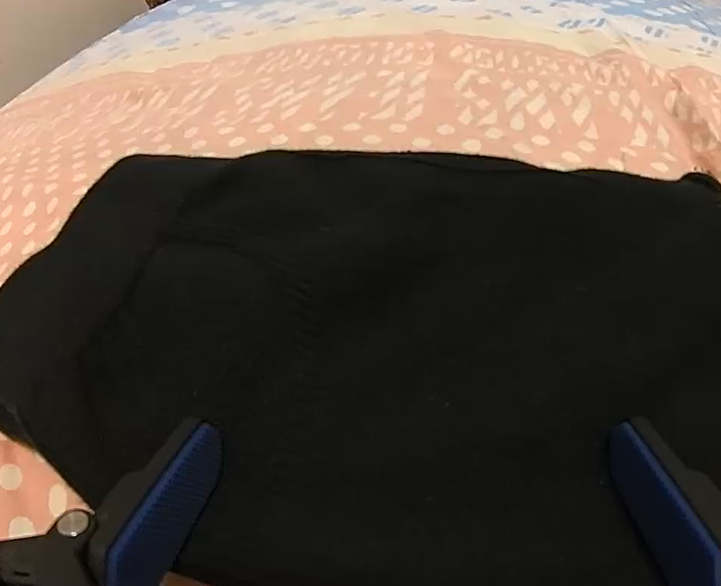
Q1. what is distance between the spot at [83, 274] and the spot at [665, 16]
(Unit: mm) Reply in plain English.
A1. Between the spot at [83, 274] and the spot at [665, 16], the distance is 674mm.

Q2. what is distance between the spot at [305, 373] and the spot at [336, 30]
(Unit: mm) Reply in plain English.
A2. Between the spot at [305, 373] and the spot at [336, 30], the distance is 358mm.

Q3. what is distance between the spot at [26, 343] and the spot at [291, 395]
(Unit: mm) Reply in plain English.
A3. Between the spot at [26, 343] and the spot at [291, 395], the distance is 89mm.

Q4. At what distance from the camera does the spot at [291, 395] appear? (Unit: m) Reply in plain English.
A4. In camera coordinates, the spot at [291, 395] has a depth of 0.114m.

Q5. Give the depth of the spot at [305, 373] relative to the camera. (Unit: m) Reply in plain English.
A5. The range from the camera to the spot at [305, 373] is 0.117m.

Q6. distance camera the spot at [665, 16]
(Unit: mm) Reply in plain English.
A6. Along the camera's viewing axis, the spot at [665, 16] is 440mm out.

